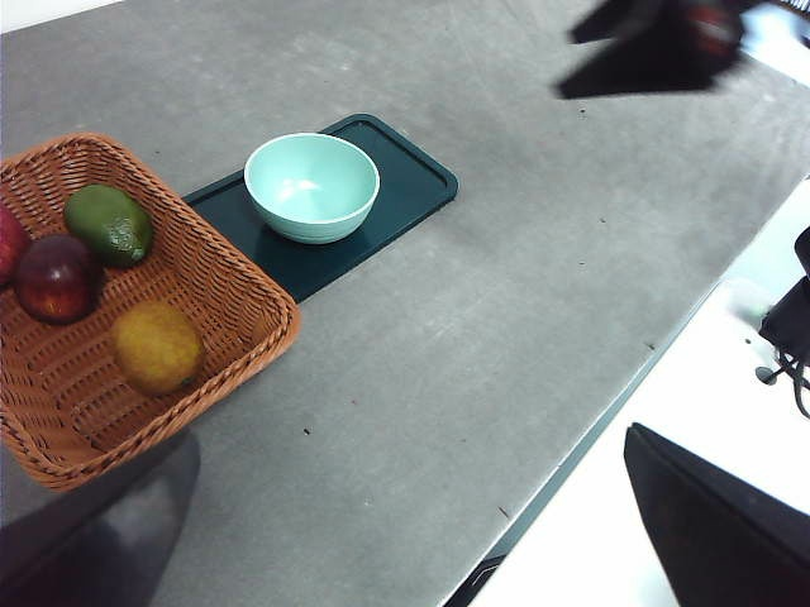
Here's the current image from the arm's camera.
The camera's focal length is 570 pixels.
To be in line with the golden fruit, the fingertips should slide 17.9 centimetres to the left.
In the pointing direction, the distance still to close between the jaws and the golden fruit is 26.0 centimetres.
